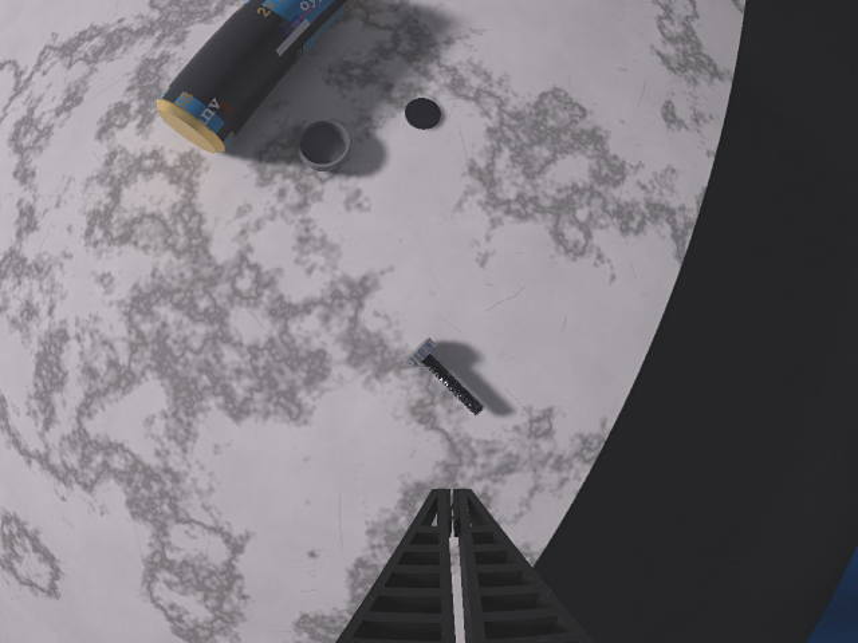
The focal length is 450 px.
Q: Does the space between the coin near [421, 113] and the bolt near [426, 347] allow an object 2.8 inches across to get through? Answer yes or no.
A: yes
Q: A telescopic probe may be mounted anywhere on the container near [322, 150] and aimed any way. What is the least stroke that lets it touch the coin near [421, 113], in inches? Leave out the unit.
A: 1.6
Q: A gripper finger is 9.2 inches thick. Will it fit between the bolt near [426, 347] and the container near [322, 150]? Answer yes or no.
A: no
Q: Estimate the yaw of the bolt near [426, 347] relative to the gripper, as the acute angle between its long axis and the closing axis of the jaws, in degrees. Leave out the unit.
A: 44
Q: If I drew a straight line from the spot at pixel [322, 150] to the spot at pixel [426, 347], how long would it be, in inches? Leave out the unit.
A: 5.3
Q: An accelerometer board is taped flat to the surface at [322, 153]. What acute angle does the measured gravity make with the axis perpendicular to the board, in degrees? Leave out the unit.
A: 0
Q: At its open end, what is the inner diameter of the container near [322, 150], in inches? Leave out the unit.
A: 1.1
